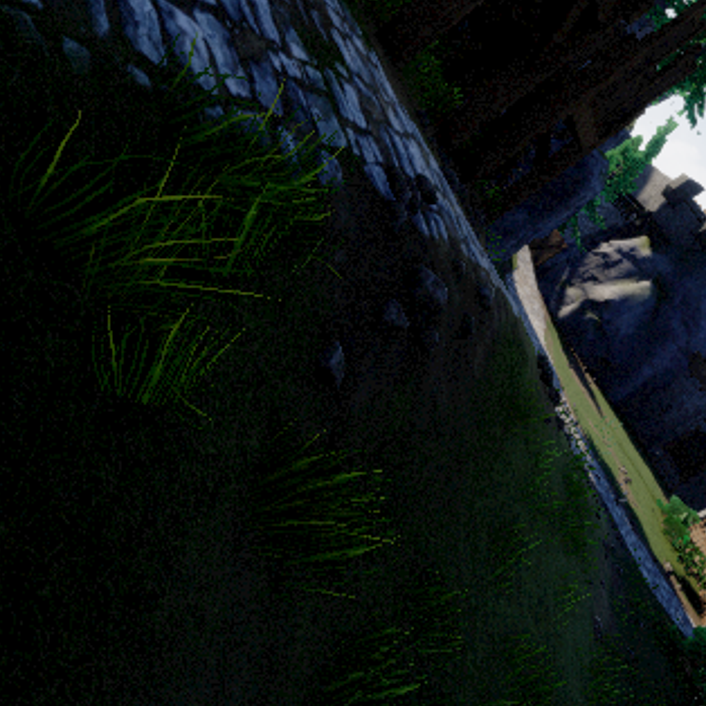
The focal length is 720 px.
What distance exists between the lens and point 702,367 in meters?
41.7

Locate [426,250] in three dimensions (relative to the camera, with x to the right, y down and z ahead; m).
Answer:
(0.56, -0.72, 5.15)

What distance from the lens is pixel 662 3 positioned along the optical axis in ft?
93.1

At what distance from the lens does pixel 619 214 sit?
4939cm

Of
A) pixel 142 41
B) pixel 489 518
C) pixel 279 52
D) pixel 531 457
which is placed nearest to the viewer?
pixel 142 41

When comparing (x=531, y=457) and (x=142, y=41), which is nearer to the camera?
(x=142, y=41)

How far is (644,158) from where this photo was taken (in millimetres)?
40805

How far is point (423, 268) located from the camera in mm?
4792

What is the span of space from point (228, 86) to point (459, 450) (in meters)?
3.67

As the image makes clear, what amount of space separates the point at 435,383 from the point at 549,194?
23763 mm

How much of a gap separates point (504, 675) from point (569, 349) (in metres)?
34.4

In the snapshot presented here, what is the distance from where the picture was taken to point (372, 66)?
5.85 m

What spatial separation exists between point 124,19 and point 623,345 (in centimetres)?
4170

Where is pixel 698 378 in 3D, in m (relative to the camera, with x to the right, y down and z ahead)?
(21.23, 1.63, 41.86)

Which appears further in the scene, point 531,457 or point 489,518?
point 531,457

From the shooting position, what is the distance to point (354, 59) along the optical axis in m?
5.36

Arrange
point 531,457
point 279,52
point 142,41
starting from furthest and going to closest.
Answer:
point 531,457
point 279,52
point 142,41

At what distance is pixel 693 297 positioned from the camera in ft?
138

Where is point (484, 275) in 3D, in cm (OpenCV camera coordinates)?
(126, -71, 663)

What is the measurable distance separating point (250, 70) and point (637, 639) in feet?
51.4

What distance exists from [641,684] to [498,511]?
8727mm

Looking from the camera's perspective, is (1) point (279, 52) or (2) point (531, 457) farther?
(2) point (531, 457)

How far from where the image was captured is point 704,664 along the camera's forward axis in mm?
17494
